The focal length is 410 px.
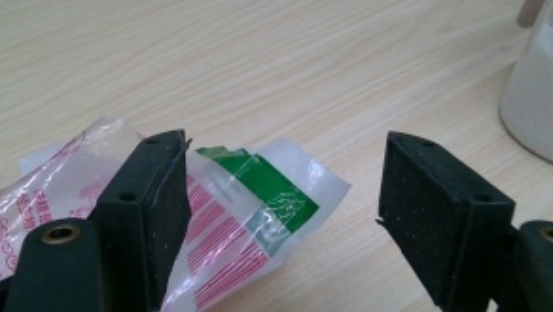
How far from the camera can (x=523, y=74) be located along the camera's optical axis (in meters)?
0.22

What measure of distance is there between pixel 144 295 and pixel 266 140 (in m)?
0.17

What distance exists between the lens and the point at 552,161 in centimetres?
22.0

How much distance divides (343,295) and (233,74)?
0.17 meters

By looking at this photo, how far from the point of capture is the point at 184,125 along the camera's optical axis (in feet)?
0.83

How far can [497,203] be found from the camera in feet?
0.25

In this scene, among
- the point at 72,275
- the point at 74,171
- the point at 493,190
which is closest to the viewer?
the point at 72,275

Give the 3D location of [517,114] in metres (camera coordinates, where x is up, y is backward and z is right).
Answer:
(0.022, -0.225, 0.128)

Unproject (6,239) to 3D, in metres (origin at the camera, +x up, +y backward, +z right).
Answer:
(-0.030, -0.140, -0.096)

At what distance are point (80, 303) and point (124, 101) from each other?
9.46 inches

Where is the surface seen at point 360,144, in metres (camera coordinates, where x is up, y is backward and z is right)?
(0.006, -0.236, 0.047)

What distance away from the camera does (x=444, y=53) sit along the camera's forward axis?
289 millimetres

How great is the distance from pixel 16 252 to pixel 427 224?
13.5 cm

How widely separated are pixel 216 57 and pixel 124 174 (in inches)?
9.22

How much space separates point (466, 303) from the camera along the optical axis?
8.2 cm

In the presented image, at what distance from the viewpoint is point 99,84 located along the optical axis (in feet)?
0.95

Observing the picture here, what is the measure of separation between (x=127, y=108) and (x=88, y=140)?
0.336 feet

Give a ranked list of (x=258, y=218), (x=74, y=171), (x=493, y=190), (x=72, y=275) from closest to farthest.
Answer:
(x=72, y=275) < (x=493, y=190) < (x=258, y=218) < (x=74, y=171)

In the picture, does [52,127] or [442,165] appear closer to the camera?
[442,165]

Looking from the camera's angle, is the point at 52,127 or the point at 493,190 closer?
the point at 493,190

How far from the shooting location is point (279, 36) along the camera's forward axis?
31.5cm

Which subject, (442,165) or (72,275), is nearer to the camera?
(72,275)

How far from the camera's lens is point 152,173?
3.24 inches
